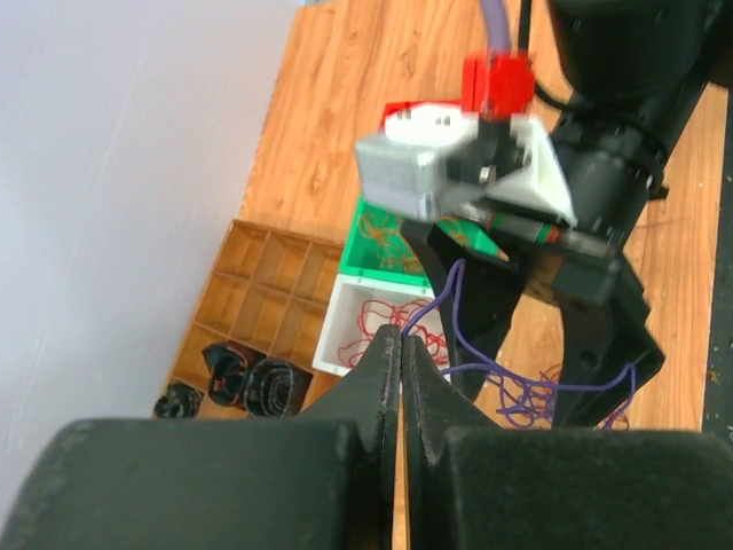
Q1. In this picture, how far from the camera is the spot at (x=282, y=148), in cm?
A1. 86.1 centimetres

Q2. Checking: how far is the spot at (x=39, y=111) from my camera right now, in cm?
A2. 61.0 centimetres

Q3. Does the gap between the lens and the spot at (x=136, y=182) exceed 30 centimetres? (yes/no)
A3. Yes

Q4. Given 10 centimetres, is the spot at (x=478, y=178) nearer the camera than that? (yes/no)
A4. No

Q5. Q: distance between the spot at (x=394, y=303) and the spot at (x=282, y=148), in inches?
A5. 15.2 inches

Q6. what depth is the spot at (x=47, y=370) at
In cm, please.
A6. 63.9 centimetres

